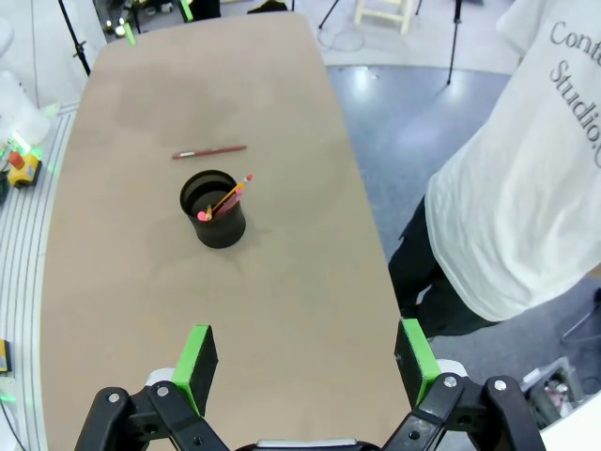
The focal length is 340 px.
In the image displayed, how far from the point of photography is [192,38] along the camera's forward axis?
771 millimetres

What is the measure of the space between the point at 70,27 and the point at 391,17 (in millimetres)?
2374

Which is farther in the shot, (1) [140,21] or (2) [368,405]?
(1) [140,21]

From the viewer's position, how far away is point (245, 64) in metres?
0.72

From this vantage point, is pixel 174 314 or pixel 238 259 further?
pixel 238 259

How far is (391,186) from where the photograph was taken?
5.609 feet

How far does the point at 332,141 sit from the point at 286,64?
0.840 ft

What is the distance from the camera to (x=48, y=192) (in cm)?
71.2

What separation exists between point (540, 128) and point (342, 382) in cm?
43.8

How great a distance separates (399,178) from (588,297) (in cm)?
135.9

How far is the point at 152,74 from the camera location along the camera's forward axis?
704 millimetres

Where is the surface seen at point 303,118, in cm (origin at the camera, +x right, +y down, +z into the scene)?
(0.5, -22.6, 65.0)

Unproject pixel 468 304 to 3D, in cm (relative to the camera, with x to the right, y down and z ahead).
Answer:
(32.3, 13.9, 59.6)

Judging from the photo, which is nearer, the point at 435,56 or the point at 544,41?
the point at 544,41

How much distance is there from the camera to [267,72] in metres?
0.71

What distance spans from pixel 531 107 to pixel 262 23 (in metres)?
0.73

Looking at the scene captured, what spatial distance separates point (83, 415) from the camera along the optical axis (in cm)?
39.7

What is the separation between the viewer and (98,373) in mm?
429

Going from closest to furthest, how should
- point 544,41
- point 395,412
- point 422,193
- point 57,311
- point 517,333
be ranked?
point 544,41, point 395,412, point 57,311, point 517,333, point 422,193

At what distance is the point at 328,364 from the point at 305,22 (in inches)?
33.52

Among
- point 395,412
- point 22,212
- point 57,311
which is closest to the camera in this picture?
point 395,412

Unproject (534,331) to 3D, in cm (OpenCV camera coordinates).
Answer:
(116.3, 48.9, 137.0)

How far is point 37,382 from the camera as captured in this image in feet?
1.70
